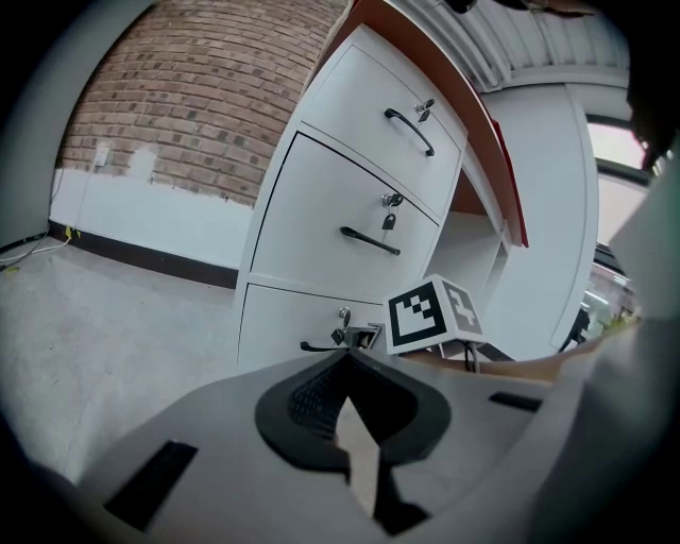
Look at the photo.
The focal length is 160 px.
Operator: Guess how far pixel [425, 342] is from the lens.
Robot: 118 mm.
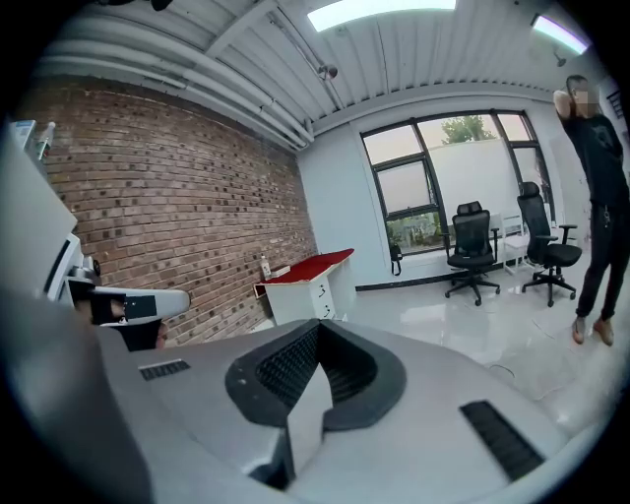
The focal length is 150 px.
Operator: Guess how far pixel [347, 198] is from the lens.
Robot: 2173 mm.
